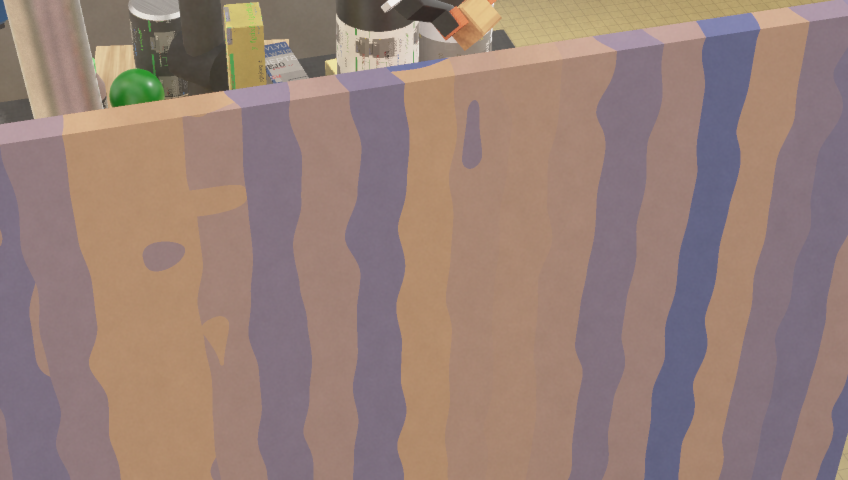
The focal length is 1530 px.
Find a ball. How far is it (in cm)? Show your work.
Position in the image: (135, 88)
Opposite edges: (110, 90), (160, 82)
Apparent size = √((160 − 110)² + (90 − 82)²) = 51 px
True size ≈ 5.5 cm
Depth = focal length × true size / apparent size = 1530 × 5.5 / 51 = 165.0 cm
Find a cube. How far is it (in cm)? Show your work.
Position in the image: (477, 22)
Opposite edges: (459, 6), (483, 34)
Apparent size = √((483 − 459)² + (34 − 6)²) = 37 px
True size ≈ 2.9 cm
Depth = focal length × true size / apparent size = 1530 × 2.9 / 37 = 119.9 cm
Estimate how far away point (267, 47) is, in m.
1.751
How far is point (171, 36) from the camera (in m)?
1.690
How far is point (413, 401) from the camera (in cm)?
106.7
